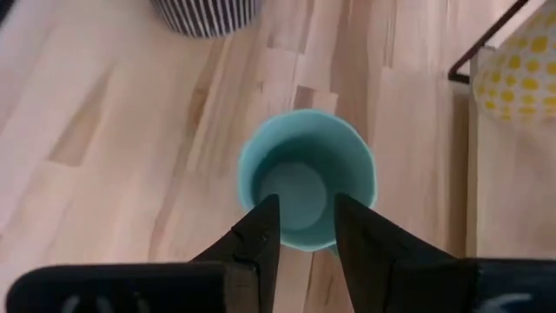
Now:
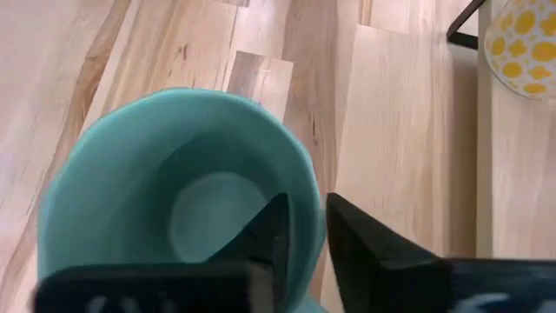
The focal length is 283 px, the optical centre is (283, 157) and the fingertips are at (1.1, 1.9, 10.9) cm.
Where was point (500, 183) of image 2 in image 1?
[482, 186]
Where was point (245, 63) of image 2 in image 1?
[303, 94]
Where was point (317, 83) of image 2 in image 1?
[355, 109]
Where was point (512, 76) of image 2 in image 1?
[491, 109]
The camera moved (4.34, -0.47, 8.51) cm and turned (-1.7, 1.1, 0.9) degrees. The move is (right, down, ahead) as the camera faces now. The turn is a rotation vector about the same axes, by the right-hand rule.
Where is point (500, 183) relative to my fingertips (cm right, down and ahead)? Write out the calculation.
Same point in image 1: (482, 186)
Lens distortion: small
With the camera's turn undone = (482, 186) rotated by (1.7, -1.1, -0.9) degrees = (474, 174)
Disparity in x = 474 - 500 = -26 px
Pixels from centre = 474 - 283 = 191 px
Depth = (focal length · move right - pixels from centre · move ahead) / disparity = (283 · 4.34 - 191 · 8.51) / (-26) = (1228.22 - 1625.41) / (-26) = -397.19 / (-26) = 15.3 cm
Right of the camera ≈ 11.9 cm
Down from the camera ≈ 1.4 cm
From the fingertips = (right, down, depth) - fingertips = (11.9, 1.4, 15.3) - (1.1, 1.9, 10.9) = (10.8, -0.5, 4.4) cm
Between the fingers? no
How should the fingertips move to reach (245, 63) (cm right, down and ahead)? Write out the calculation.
Same point in image 1: (303, 94)
Lens distortion: small
With the camera's turn undone = (303, 94) rotated by (1.7, -1.1, -0.9) degrees = (297, 85)
Disparity in x = 297 - 245 = 52 px
Pixels from centre = 297 - 283 = 14 px
Depth = (focal length · move right - pixels from centre · move ahead) / disparity = (283 · 4.34 - 14 · 8.51) / 52 = (1228.22 - 119.14) / 52 = 1109.08 / 52 = 21.3 cm
Right of the camera = (x - centre x) · depth / focal length = (245 - 283) · 21.3 / 283 = -2.9 cm
Down from the camera = (y - centre y) · depth / focal length = (63 - 157) · 21.3 / 283 = -7.1 cm
From the fingertips = (right, down, depth) - fingertips = (-2.9, -7.1, 21.3) - (1.1, 1.9, 10.9) = (-4.0, -9.0, 10.4) cm
Between the fingers? no
